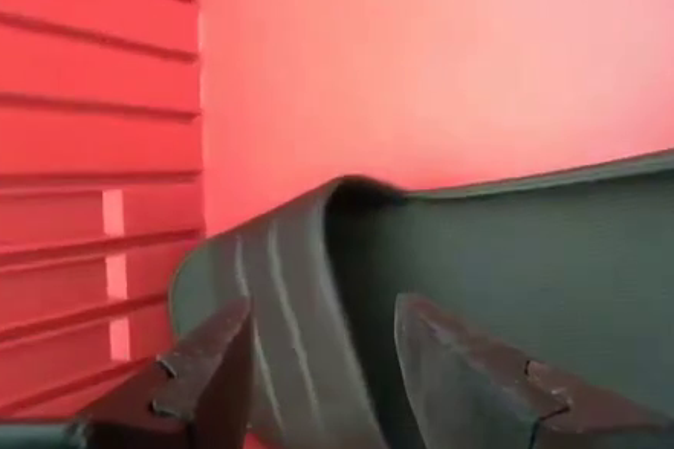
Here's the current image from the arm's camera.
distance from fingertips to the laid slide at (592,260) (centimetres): 8.8
